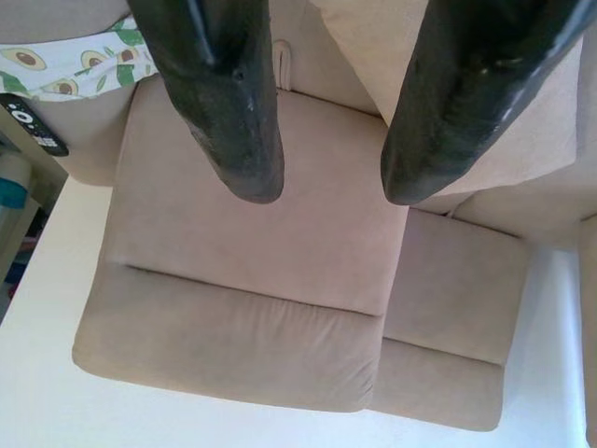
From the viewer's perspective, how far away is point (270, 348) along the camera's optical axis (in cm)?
72.8

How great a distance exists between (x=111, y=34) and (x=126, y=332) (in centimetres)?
50.5

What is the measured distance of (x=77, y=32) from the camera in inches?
21.07

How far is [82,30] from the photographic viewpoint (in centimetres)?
53.6

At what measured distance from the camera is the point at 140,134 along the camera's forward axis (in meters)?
0.70

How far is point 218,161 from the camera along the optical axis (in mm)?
74

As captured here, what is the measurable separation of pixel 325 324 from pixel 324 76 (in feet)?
1.56

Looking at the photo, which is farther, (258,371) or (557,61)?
(258,371)

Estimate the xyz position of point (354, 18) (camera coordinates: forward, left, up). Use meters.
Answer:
(0.457, -0.064, 0.263)

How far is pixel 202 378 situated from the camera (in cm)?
71.3

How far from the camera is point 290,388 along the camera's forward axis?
2.398 ft

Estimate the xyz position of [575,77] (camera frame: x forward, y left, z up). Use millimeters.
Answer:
(506, -368, 210)

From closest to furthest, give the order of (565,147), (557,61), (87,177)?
(557,61) → (565,147) → (87,177)

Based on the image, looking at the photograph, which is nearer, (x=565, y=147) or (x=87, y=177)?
(x=565, y=147)

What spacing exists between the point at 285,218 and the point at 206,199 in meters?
0.16

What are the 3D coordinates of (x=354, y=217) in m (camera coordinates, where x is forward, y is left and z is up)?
(0.746, -0.104, 0.031)

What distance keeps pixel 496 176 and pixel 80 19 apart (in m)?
0.70

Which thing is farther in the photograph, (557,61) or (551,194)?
(551,194)

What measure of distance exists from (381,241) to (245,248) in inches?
10.62

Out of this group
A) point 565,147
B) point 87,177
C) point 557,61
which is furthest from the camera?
point 87,177

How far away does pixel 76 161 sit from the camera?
2.610 ft

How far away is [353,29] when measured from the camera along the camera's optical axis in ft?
1.55

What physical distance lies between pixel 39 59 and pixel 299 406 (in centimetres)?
74.2
